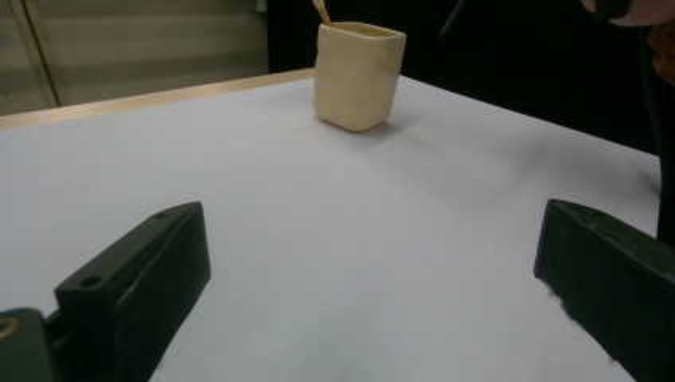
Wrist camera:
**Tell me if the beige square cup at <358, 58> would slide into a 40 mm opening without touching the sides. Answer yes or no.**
No

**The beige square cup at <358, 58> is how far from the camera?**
364 mm

